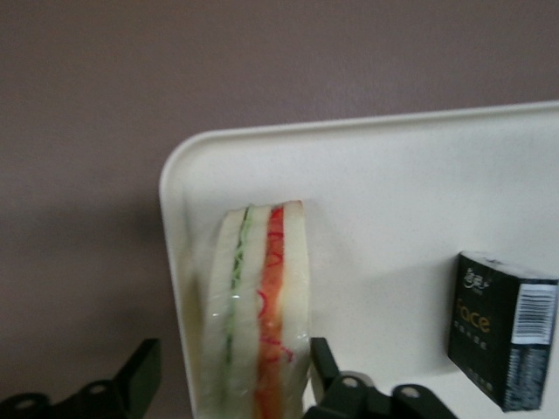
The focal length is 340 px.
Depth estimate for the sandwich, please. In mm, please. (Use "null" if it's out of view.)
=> 140 mm
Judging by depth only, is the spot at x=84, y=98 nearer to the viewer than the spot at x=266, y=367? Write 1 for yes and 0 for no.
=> 0
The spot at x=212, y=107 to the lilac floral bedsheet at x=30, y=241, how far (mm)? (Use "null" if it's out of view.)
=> null
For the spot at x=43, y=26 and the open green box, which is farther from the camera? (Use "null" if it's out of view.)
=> null
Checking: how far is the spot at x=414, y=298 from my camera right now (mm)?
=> 222 mm
